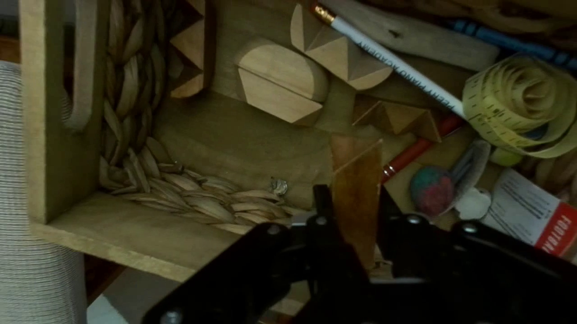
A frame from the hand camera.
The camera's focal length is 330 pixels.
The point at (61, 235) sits 18 cm from the camera.
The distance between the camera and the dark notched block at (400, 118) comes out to 23 cm.
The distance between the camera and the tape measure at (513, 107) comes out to 19 cm.
